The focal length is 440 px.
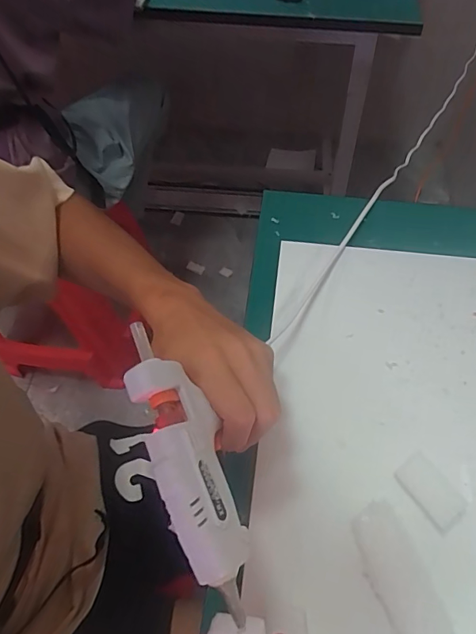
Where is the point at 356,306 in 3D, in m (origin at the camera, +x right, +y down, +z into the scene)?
(0.120, -0.010, 0.432)

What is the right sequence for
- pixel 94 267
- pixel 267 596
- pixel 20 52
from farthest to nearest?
pixel 20 52 → pixel 94 267 → pixel 267 596

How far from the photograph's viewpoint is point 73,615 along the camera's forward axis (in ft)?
1.404

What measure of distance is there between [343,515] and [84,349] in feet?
2.997

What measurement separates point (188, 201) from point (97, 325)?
2.356 feet

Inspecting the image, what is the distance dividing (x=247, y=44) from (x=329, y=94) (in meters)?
0.277

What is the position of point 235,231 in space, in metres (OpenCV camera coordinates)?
(-0.001, -0.291, 1.529)

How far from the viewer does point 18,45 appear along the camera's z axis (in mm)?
650

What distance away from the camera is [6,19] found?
61.8 cm

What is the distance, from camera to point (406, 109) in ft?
4.988

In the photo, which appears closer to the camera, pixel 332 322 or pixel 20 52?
pixel 332 322

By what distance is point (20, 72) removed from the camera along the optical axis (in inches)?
25.64

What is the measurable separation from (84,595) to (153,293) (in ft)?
0.993

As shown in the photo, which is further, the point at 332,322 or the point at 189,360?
the point at 332,322

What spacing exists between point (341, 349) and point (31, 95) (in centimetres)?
56.9

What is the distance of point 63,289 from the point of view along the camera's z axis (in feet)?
3.184

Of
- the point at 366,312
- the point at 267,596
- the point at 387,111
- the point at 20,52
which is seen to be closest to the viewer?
the point at 267,596

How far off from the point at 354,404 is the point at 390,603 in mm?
147

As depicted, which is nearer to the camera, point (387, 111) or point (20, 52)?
point (20, 52)

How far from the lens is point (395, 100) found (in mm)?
1502

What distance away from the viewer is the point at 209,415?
27.1cm

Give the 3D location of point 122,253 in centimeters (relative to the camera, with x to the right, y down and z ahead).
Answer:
(-9.5, -5.4, 39.5)

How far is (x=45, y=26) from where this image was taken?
68.3 centimetres
